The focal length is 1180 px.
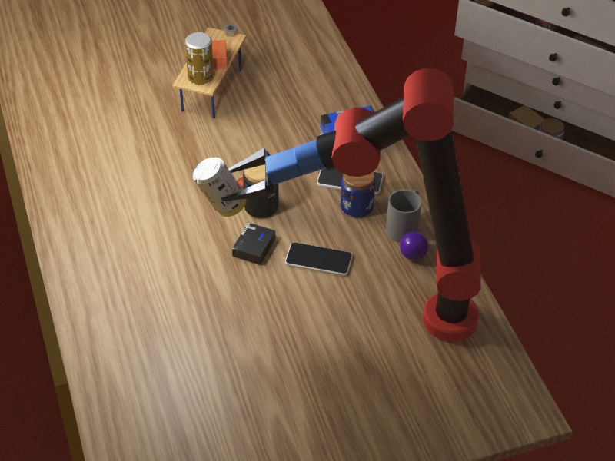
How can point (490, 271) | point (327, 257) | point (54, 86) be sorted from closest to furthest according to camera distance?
point (327, 257) < point (54, 86) < point (490, 271)

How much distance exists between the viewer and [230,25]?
3.124m

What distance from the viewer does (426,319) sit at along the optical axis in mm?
2557

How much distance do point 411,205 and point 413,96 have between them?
0.668 metres

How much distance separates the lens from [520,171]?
4.253 meters

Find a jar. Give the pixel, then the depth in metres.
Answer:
(218,186), 2.301 metres

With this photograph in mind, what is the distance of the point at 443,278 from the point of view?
2.419 metres

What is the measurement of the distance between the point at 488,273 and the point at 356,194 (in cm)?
128.2

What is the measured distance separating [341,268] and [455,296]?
0.327 m

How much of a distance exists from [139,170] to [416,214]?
0.704m

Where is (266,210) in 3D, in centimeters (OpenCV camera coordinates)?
(-9.7, -4.8, 277.8)

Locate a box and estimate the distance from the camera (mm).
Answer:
(254, 243), 2704 mm

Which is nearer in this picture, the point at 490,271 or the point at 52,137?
the point at 52,137

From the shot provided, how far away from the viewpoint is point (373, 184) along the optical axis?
275.8cm

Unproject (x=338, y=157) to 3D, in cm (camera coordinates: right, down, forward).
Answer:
(5.9, -13.8, 223.8)

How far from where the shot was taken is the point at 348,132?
2.228 m

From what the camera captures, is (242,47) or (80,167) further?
(242,47)

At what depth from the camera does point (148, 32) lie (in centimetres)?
329.2

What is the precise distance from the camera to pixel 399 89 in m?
4.561
